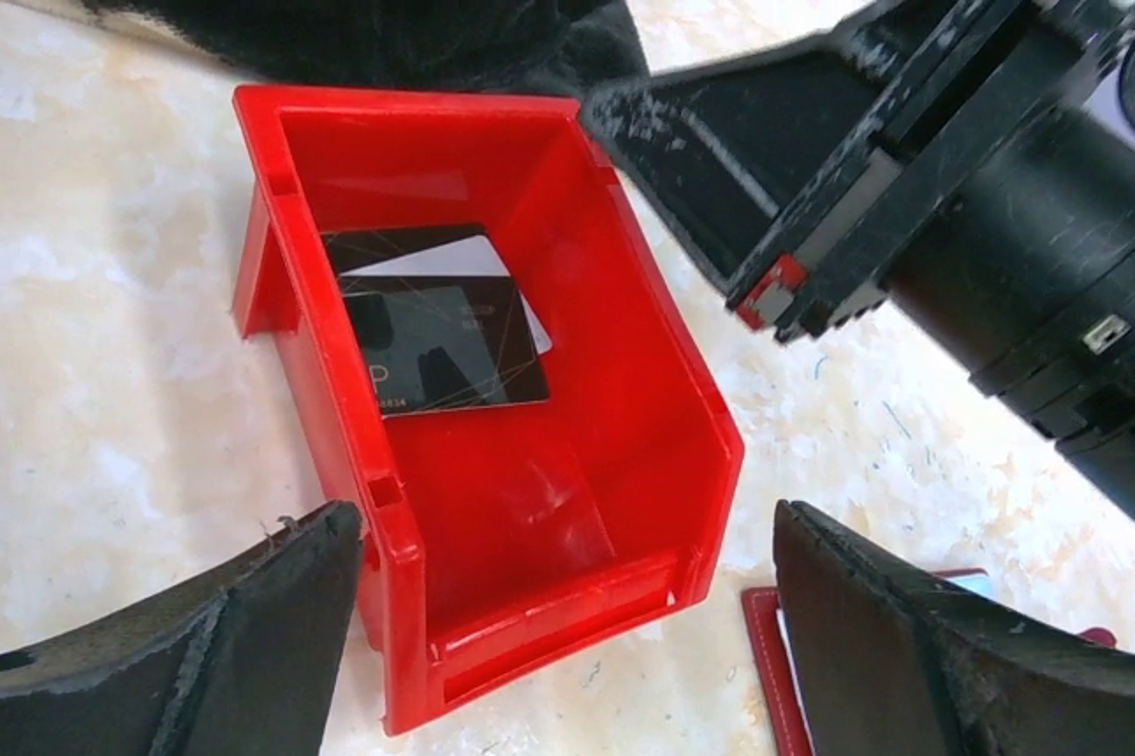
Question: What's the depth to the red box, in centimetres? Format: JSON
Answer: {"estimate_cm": 28.9}

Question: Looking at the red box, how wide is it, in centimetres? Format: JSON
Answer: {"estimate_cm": 12.8}

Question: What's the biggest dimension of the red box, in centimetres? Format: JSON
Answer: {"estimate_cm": 18.4}

